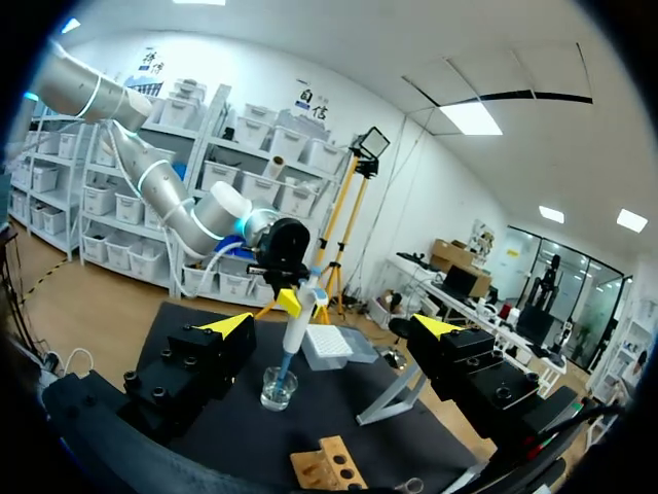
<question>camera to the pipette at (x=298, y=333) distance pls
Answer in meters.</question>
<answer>0.296 meters</answer>
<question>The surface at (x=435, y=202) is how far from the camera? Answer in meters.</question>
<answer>3.022 meters</answer>
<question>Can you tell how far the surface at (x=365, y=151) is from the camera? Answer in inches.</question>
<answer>63.7 inches</answer>
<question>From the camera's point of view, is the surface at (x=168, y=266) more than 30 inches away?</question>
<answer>yep</answer>
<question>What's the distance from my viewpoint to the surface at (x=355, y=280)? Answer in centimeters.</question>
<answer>280.8 centimeters</answer>
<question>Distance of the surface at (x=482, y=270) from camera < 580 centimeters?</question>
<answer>yep</answer>
